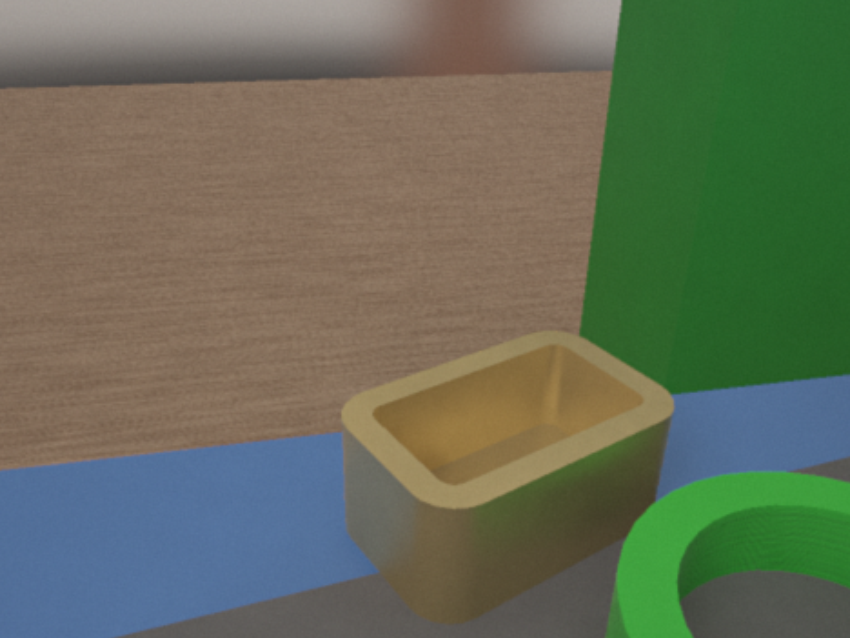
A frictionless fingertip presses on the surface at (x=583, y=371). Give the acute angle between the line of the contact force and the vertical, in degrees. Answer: 89°.
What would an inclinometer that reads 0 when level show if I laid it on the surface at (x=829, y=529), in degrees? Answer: 90°.
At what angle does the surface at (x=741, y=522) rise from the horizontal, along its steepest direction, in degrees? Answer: 90°.
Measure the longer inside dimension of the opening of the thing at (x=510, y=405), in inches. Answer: 3 inches.
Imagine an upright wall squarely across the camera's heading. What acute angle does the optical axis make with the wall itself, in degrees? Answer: 61°.
